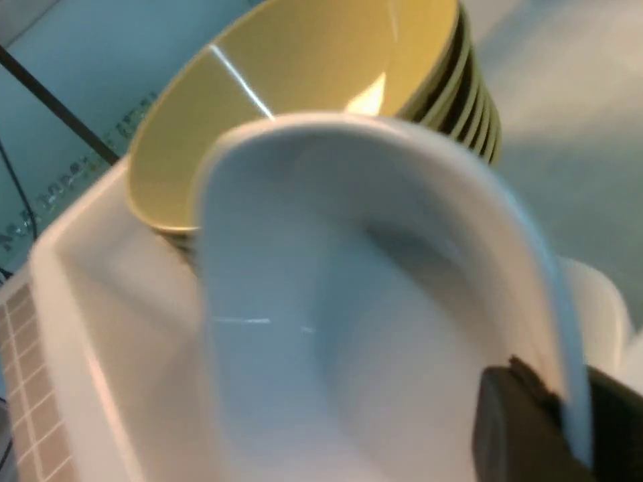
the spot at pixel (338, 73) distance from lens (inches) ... 17.5
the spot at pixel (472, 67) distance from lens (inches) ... 12.8
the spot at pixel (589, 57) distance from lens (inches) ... 20.8
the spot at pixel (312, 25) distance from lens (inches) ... 17.5
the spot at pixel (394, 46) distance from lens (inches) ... 16.5
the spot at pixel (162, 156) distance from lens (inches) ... 16.3
